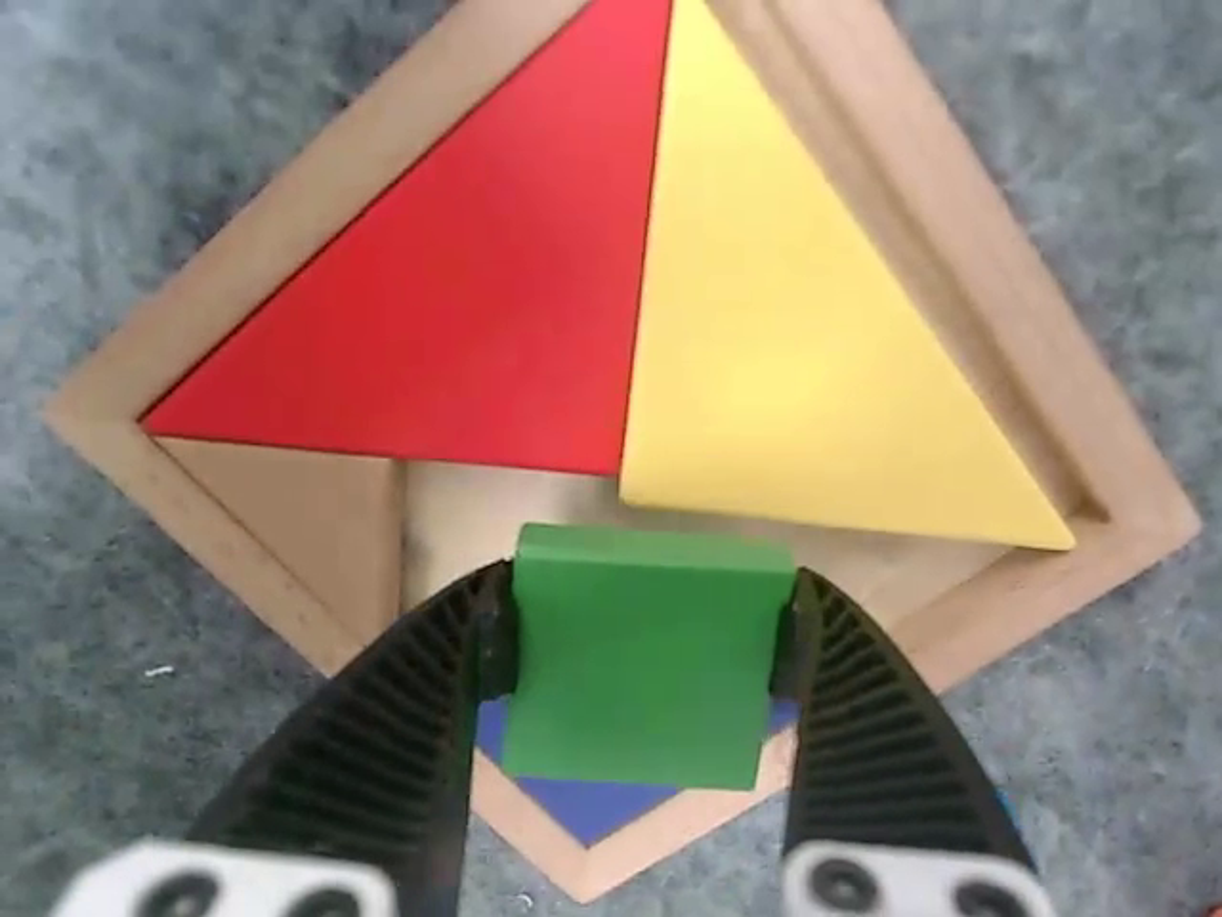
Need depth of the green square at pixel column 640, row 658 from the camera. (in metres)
0.114 metres

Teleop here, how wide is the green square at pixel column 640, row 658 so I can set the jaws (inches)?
1.3 inches

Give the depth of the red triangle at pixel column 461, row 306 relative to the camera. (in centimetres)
11.7 centimetres

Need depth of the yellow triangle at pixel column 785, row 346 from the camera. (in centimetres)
12.0 centimetres

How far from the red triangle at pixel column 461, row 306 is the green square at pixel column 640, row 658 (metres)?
0.053 metres

